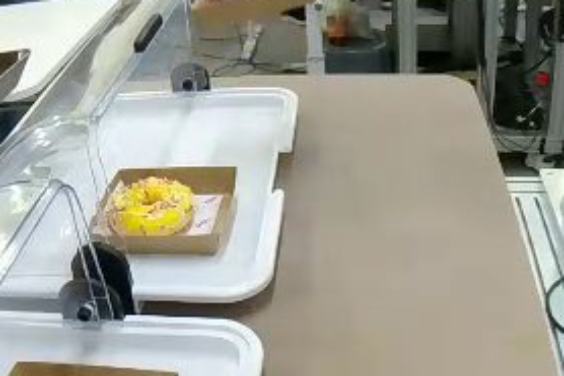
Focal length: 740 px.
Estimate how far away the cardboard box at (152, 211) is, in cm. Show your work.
Physical span ≈ 14.4 cm
Opposite edges: (98, 211), (232, 211)
Apparent span = 232 - 98 = 134 px
Distance from the camera = focal length · physical span / apparent span = 740 · 14.4 / 134 = 79.5 cm
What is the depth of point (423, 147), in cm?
88.1
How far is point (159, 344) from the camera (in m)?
0.621
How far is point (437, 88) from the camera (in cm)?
102.3
